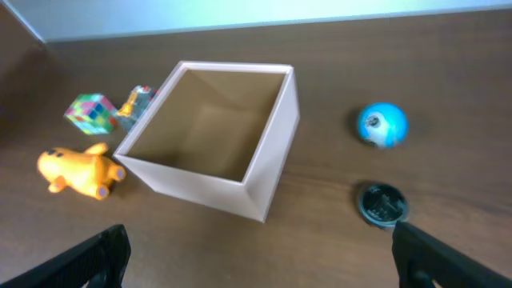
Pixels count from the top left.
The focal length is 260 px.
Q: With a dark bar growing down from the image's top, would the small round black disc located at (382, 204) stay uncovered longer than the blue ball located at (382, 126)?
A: yes
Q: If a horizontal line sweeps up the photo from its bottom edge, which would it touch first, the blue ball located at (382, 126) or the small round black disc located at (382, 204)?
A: the small round black disc
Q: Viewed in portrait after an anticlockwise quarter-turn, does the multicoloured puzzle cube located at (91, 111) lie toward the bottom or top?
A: bottom
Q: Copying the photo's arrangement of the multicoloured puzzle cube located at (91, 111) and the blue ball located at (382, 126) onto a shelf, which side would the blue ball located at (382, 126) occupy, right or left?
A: right
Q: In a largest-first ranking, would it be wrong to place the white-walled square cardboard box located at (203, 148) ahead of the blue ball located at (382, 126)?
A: no
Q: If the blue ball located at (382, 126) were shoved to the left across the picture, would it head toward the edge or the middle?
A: the middle
